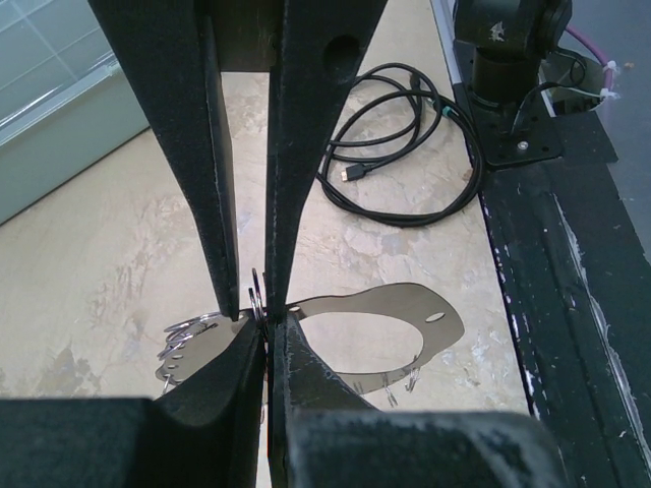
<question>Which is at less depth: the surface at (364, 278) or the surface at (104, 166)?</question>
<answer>The surface at (364, 278) is in front.</answer>
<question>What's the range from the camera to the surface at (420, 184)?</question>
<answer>Roughly 45.6 centimetres.</answer>
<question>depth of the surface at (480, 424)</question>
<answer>Roughly 3.4 centimetres.</answer>
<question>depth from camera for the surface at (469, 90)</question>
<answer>It's 48.6 centimetres away.</answer>
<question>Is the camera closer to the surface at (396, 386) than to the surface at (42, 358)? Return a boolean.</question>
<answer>True</answer>
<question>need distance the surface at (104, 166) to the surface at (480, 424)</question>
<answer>About 63.0 centimetres apart.</answer>
